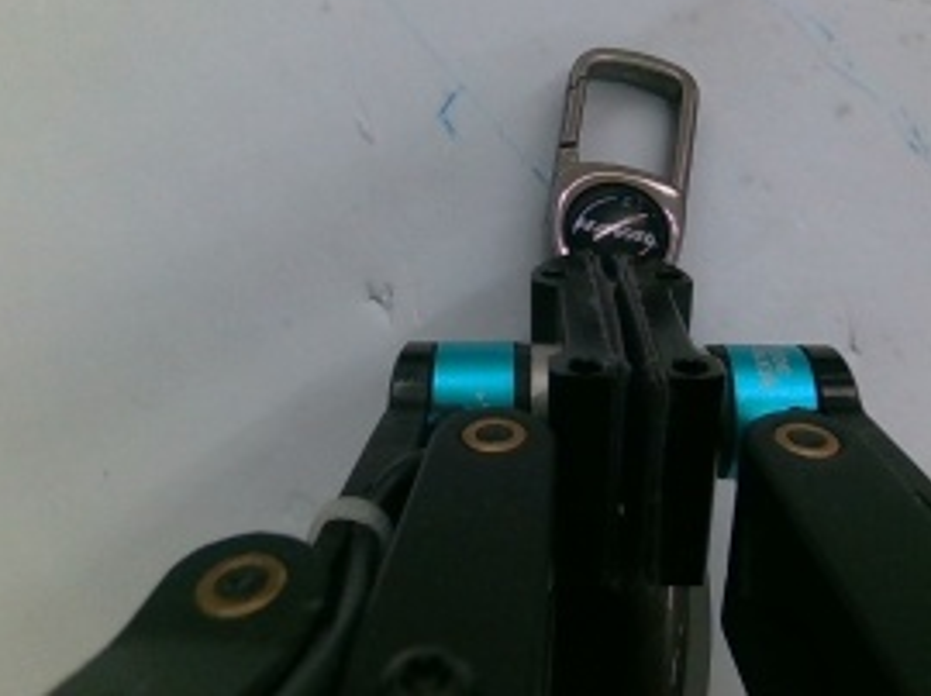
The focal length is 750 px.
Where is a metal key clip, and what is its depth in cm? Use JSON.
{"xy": [622, 153], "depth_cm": 12.4}
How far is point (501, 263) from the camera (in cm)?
11.9
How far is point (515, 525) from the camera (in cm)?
6.1
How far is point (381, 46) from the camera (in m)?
0.13
